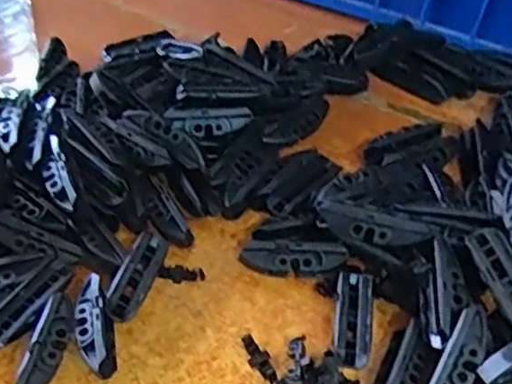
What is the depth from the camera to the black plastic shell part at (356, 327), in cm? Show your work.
Opposite edges: (354, 272), (350, 369)
Physical size across the line of sight ≈ 6.2 cm
Apparent size = √((354 - 350)² + (369 - 272)²) = 97 px
Focal length ≈ 640 px
Depth = focal length · physical size / apparent size = 640 · 6.2 / 97 = 40.9 cm
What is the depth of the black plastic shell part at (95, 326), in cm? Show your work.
Opposite edges: (90, 273), (103, 379)
Physical size across the line of sight ≈ 6.7 cm
Apparent size = √((103 - 90)² + (379 - 273)²) = 107 px
Depth = focal length · physical size / apparent size = 640 · 6.7 / 107 = 40.1 cm
